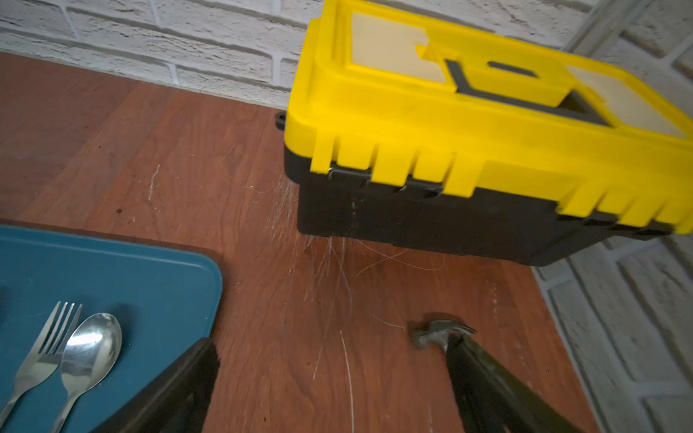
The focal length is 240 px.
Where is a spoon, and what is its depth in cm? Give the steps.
Position in the image: (92, 349)
Edges: (61, 359), (95, 384)
Span in pixels = √((95 − 61)² + (384 − 359)²) = 42 px
Actual span ≈ 3.0 cm
Depth = focal length × actual span ÷ span in pixels = 240 × 3.0 ÷ 42 = 17.1 cm
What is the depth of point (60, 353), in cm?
18.6
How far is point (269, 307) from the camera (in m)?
0.234
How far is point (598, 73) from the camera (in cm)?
26.2
